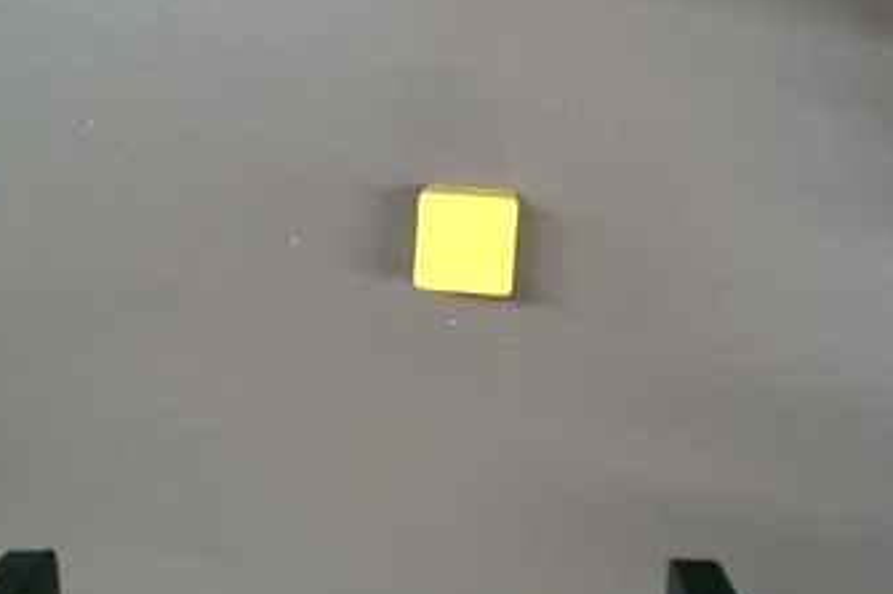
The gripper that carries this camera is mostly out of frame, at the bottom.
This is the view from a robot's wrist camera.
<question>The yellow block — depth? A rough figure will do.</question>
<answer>52 centimeters.</answer>
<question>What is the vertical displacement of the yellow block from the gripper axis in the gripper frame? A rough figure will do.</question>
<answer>1 centimeter up.</answer>
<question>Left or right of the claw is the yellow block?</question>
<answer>Right.</answer>
